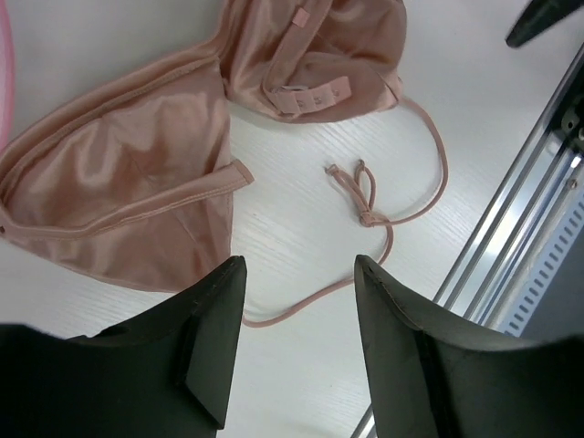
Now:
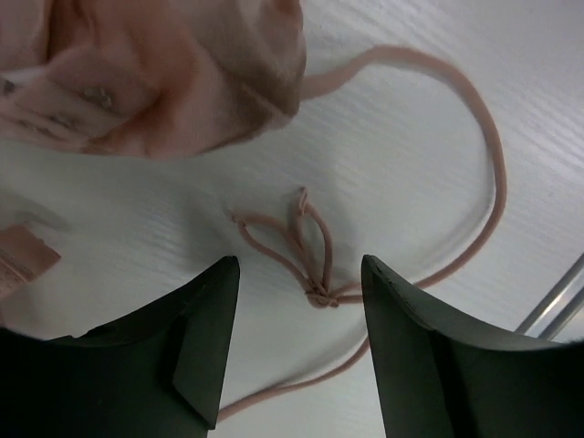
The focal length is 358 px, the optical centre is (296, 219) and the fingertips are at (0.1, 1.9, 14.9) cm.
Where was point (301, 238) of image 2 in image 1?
[360, 184]
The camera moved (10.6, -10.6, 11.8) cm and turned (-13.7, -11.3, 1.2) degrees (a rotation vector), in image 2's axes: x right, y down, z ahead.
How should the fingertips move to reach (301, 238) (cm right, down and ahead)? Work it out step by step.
Match in image 1: (360, 184)
Lens distortion: small
With the camera's turn undone = (360, 184) rotated by (13.7, 11.3, -1.2) degrees = (441, 86)
Shift in y = 86 - 238 = -152 px
Pixels from centre = 86 - 219 = -133 px
Depth = (focal length * move down - pixels from centre * move ahead) / shift = (358 * (-10.6) - (-133) * 11.8) / (-152) = (-3794.8 - (-1569.4)) / (-152) = -2225.4 / (-152) = 14.6 cm
Right of the camera = (x - centre x) * depth / focal length = (301 - 296) * 14.6 / 358 = 0.2 cm
Down from the camera = (y - centre y) * depth / focal length = (238 - 219) * 14.6 / 358 = 0.8 cm
Offset = (right, down, depth) - fingertips = (0.2, 0.8, 14.6) - (0.1, 1.9, 14.9) = (0.1, -1.1, -0.3) cm
Would the fingertips close on that exact spot? maybe
